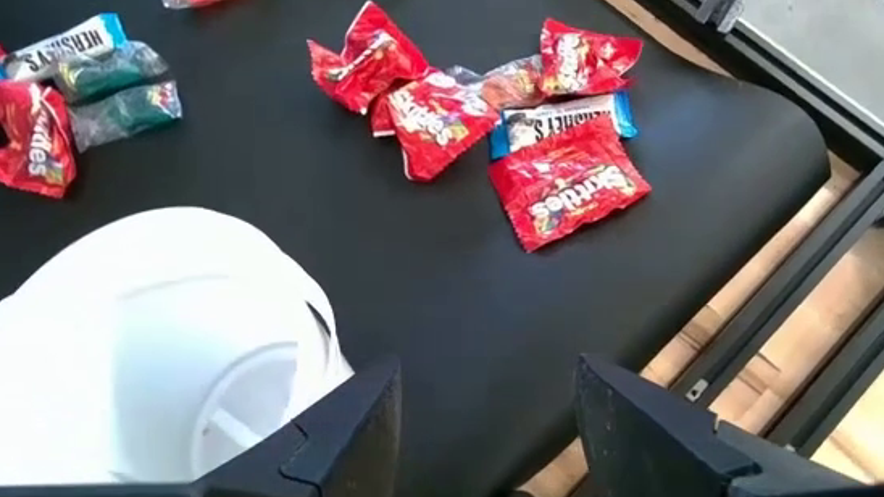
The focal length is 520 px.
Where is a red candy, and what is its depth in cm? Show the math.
Location: (567, 179)
Edges: (506, 209), (625, 154)
Size in the image = √((625 - 506)² + (209 - 154)²) = 131 px
True size ≈ 8.1 cm
Depth = focal length · true size / size in the image = 520 · 8.1 / 131 = 32.2 cm
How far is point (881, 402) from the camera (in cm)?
29.3
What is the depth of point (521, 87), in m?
0.349
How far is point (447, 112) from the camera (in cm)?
33.4
